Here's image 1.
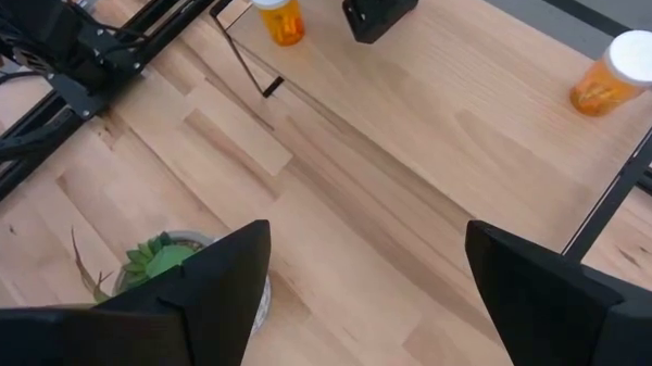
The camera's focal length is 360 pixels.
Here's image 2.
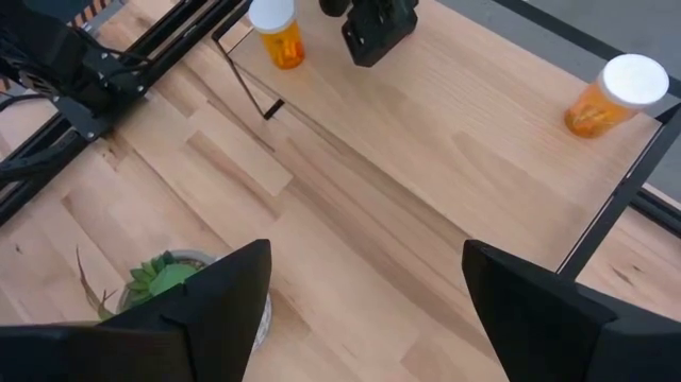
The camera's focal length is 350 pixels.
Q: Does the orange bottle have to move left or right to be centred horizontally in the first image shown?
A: left
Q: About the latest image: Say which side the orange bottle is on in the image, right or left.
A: right
